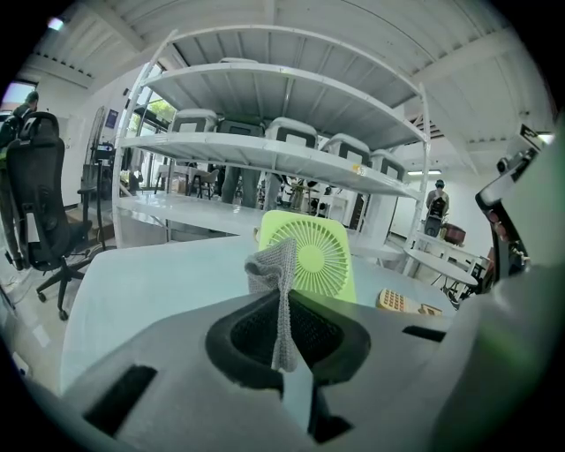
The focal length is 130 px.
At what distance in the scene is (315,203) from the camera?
14.469 feet

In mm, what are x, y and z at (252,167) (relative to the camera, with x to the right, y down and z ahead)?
(-258, -499, 1086)

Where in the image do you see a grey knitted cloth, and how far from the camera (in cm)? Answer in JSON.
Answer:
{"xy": [272, 262], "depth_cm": 11.6}

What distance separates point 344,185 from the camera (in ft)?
3.697

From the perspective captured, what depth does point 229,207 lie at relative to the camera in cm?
95.3

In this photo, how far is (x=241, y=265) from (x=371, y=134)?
127.5 cm

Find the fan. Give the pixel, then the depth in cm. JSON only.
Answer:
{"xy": [313, 257], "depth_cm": 16.7}

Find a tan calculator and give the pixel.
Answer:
(403, 302)

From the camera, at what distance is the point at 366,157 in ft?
2.400

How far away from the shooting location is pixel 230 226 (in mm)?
590

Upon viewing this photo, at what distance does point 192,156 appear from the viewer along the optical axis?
92.4cm

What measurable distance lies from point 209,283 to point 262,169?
1076 mm

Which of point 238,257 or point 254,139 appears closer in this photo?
point 238,257

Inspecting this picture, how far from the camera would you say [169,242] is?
116.0cm

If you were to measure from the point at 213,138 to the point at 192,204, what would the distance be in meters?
0.527

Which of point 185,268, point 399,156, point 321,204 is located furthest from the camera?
point 321,204

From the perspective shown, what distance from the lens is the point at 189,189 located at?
1.926m

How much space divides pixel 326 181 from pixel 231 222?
0.925 m

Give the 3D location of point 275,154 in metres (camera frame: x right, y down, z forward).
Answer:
(-0.033, -0.337, 0.598)

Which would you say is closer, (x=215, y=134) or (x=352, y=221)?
(x=215, y=134)
